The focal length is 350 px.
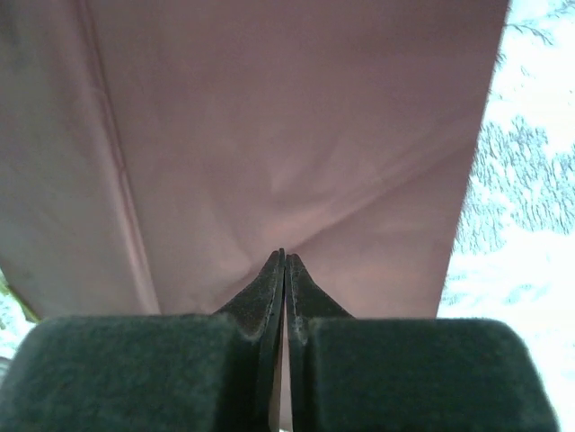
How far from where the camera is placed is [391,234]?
0.233 meters

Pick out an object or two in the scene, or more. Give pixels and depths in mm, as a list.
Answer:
- paper (521,180): 189 mm

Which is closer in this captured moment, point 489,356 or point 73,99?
point 489,356

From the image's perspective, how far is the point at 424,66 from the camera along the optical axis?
18.2 cm

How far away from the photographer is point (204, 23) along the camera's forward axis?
216mm

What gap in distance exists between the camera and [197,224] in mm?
296

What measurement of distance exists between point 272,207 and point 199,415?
231mm

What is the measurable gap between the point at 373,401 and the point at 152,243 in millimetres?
328

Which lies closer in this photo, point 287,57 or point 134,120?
point 287,57

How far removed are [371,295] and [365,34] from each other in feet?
0.569

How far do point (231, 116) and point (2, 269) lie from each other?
44.6 cm

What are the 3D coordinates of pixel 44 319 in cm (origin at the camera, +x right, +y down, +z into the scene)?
(-34.7, 14.8, 49.5)

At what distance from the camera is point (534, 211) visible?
193 millimetres

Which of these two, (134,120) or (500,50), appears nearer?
(500,50)

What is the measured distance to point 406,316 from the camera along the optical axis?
0.844ft

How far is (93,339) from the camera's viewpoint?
1.31 inches

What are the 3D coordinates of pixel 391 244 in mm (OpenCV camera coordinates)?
(68, 20, 236)

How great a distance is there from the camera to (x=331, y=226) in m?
0.247
